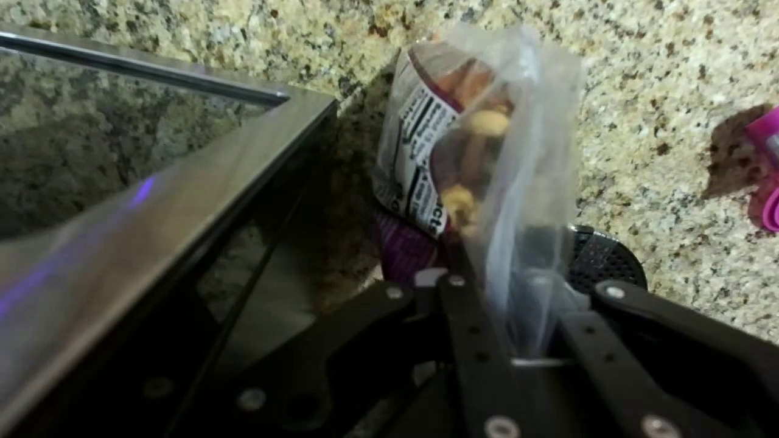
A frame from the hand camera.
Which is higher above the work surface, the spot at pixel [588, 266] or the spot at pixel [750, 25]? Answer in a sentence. It's the spot at pixel [588, 266].
